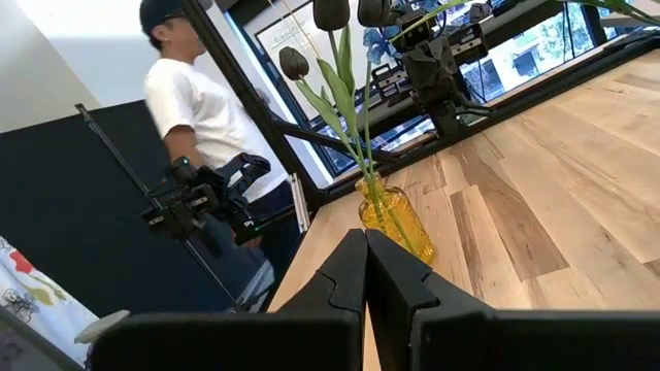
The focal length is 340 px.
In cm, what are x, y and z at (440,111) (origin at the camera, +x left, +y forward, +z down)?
(-22.2, 70.4, -15.7)

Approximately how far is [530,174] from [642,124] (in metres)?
0.141

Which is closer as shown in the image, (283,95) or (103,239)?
(103,239)

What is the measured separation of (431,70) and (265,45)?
301.8 cm

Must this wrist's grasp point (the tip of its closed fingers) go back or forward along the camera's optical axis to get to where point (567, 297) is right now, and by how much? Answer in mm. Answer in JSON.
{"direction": "forward", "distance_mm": 166}

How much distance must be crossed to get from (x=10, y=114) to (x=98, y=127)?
85.1 centimetres

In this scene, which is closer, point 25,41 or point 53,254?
point 53,254

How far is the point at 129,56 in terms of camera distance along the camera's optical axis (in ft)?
9.093

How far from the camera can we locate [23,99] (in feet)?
7.809

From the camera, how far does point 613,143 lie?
0.419m

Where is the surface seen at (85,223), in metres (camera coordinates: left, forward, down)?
(1.389, 1.839, 0.203)

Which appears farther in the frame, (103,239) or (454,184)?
(103,239)

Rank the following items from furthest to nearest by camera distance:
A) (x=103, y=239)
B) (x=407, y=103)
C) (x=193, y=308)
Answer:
1. (x=193, y=308)
2. (x=103, y=239)
3. (x=407, y=103)

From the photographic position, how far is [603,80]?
23.29 inches

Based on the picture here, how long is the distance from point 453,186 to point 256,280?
2491mm

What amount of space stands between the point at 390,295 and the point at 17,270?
2.028 meters

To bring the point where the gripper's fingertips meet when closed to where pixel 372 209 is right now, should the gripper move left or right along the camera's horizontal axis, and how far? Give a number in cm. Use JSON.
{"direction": "right", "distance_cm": 3.4}

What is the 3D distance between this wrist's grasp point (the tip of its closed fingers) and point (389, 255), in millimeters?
25

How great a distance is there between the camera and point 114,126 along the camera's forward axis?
2.259 m

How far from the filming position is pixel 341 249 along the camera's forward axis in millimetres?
87

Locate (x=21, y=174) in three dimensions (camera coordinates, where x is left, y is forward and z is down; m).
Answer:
(1.607, 1.695, -0.061)

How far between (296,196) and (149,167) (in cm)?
197.6

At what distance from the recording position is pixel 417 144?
2.582ft

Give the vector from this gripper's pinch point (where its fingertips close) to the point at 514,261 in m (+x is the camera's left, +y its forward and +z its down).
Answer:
(-0.172, 0.231, 0.058)

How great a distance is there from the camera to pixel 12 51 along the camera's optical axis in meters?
2.315

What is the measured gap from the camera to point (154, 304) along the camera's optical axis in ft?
6.520

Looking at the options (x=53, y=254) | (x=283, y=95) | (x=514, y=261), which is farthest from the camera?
(x=283, y=95)
